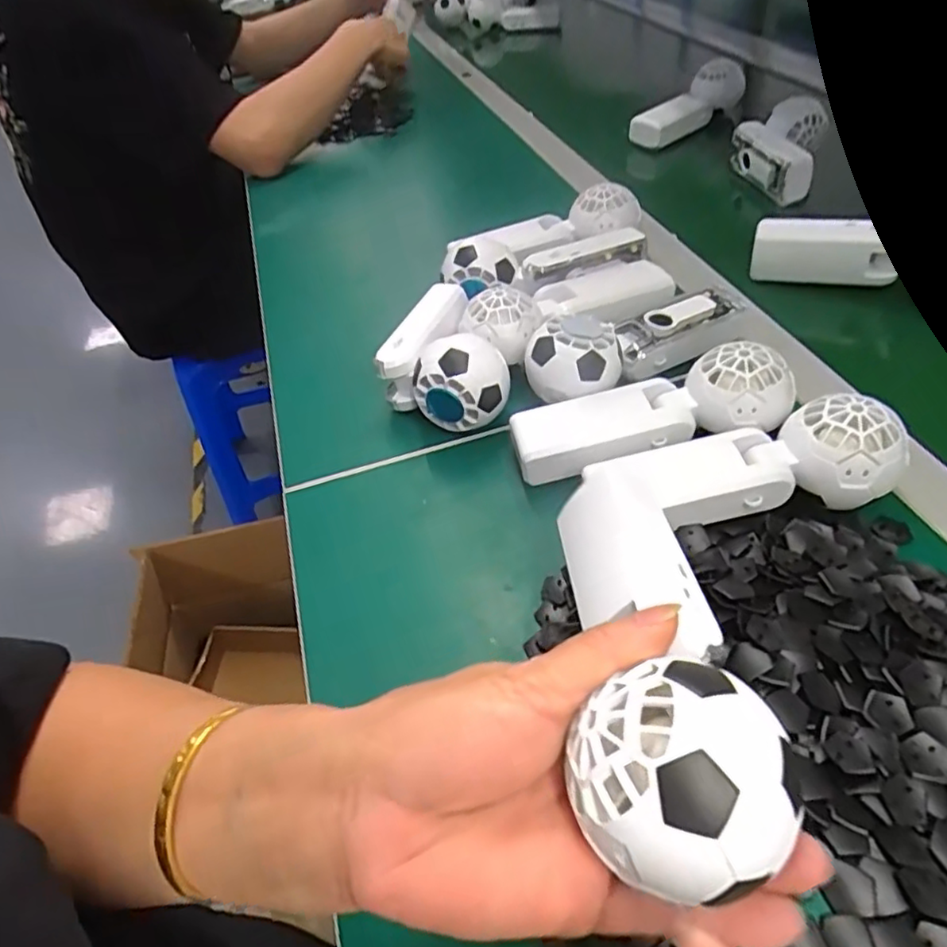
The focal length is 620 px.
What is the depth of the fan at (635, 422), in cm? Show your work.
Endpoints: (512, 442), (793, 375)
Real size ≈ 17.8 cm
Apparent size = √((793 - 512)² + (442 - 375)²) = 289 px
Depth = focal length · real size / apparent size = 620 · 17.8 / 289 = 38.2 cm
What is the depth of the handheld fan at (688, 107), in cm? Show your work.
Endpoints: (638, 146), (742, 67)
Real size ≈ 16.0 cm
Apparent size = √((742 - 638)² + (146 - 67)²) = 131 px
Depth = focal length · real size / apparent size = 620 · 16.0 / 131 = 75.7 cm
